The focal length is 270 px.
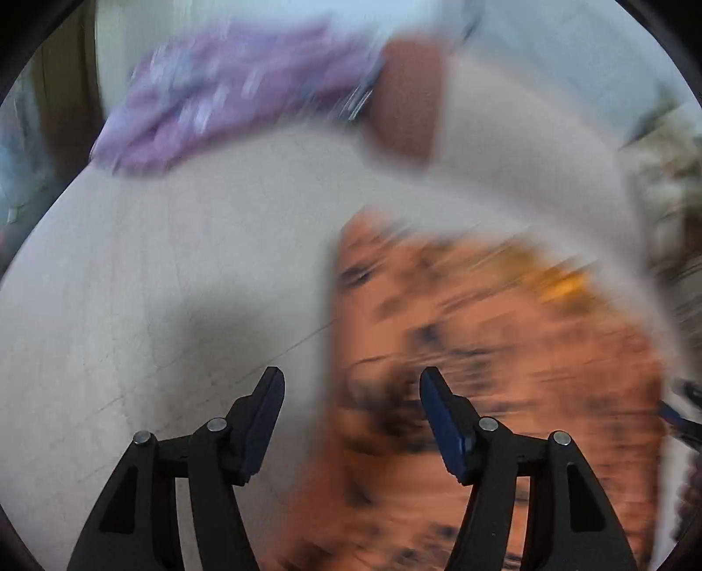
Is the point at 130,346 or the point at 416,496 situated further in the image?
the point at 130,346

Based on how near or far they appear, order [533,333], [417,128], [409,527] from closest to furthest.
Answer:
1. [409,527]
2. [533,333]
3. [417,128]

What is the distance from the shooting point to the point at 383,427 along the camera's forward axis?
0.117m

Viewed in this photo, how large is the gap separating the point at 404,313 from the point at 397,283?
0.066 feet

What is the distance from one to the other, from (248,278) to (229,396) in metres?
0.082

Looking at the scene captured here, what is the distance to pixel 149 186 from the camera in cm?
22.6

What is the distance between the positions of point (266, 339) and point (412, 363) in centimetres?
8.5

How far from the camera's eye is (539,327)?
0.557ft

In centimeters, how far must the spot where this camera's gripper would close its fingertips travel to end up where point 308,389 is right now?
2.9

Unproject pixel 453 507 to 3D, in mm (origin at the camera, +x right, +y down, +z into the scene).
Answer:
(49, 98, 94)

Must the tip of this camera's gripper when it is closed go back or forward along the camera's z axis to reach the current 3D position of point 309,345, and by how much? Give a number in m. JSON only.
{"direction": "forward", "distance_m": 0.027}

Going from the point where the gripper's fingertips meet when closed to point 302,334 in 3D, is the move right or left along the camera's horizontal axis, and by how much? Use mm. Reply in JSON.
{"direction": "left", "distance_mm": 28}

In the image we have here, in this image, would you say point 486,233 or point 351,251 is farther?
point 486,233

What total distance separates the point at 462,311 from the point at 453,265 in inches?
1.86

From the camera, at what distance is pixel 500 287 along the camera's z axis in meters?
0.194

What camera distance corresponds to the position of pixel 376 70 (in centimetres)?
27.9

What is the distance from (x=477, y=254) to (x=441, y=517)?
0.647 feet

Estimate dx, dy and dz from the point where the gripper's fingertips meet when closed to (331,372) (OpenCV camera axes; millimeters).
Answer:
(-10, 6, 20)

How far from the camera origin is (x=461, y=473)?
0.207ft

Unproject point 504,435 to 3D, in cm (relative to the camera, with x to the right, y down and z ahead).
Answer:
(4.8, 4.1, 6.6)

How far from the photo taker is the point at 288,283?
18.1cm

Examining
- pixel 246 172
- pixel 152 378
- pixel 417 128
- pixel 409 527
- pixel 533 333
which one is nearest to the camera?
pixel 409 527

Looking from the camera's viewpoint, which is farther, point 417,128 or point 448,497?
point 417,128

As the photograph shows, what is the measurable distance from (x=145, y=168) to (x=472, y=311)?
37.0 cm

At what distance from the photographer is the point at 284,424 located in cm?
12.9

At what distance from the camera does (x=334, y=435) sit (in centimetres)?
12.3

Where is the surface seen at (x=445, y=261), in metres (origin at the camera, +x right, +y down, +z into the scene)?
(0.075, -0.031, 0.201)
